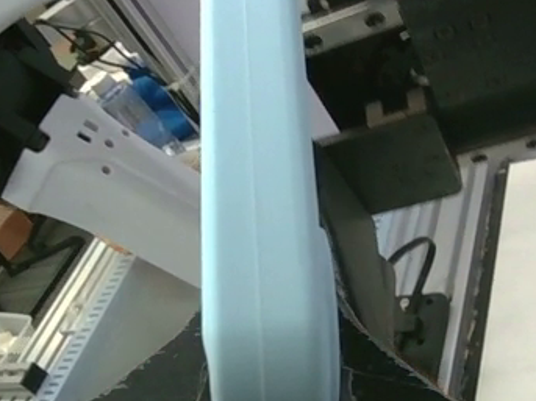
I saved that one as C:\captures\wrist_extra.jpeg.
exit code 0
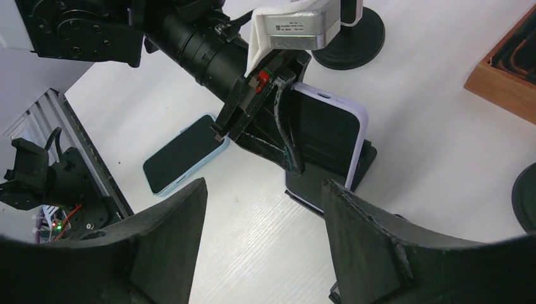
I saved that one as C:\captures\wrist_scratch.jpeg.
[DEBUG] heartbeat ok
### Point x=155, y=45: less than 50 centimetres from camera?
Yes

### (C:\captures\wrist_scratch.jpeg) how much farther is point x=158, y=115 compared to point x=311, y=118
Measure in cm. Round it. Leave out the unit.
27

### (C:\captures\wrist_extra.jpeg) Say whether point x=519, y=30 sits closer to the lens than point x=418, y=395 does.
No

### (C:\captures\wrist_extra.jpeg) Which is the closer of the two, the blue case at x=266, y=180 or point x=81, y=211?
blue case at x=266, y=180

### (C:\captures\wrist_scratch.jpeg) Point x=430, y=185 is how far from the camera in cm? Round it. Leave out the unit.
32

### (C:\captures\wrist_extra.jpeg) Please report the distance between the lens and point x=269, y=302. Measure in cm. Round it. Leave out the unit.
6

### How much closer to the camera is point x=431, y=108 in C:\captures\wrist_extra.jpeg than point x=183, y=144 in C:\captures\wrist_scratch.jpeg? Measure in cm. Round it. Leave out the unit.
22

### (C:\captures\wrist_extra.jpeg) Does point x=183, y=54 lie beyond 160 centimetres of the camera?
No

